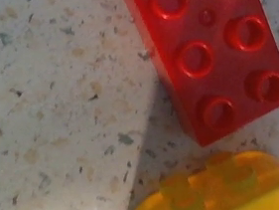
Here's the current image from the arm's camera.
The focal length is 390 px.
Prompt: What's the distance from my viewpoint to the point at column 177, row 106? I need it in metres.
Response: That's 0.111 metres.

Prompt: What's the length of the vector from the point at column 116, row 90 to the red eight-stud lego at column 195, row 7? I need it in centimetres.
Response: 3.6 centimetres or so.

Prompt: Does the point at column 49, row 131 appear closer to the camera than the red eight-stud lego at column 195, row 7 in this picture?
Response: No.

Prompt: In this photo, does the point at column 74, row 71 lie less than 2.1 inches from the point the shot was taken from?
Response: No.

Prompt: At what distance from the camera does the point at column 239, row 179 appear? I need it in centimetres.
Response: Approximately 10.4 centimetres.

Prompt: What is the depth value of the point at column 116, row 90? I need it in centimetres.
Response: It's 11.9 centimetres away.

